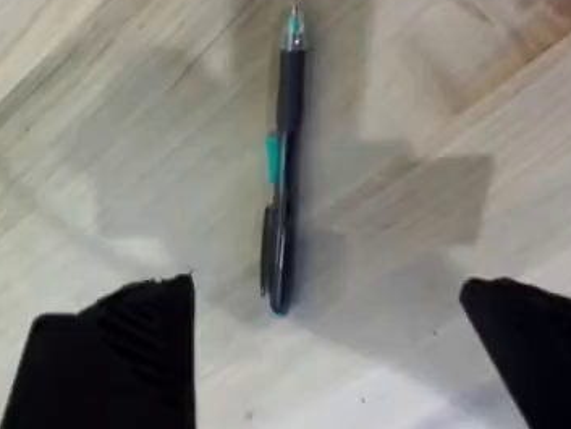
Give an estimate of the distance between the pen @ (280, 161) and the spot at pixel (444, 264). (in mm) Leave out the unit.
101
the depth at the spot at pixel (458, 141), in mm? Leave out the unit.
286
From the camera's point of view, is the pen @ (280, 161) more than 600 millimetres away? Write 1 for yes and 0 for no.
0
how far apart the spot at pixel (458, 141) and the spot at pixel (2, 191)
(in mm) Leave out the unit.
216
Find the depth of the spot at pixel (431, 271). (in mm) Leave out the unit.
309
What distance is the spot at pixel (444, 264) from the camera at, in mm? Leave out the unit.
308
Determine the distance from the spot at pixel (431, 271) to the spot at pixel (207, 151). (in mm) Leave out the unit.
128
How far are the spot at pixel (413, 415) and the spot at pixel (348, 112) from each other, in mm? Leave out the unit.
178
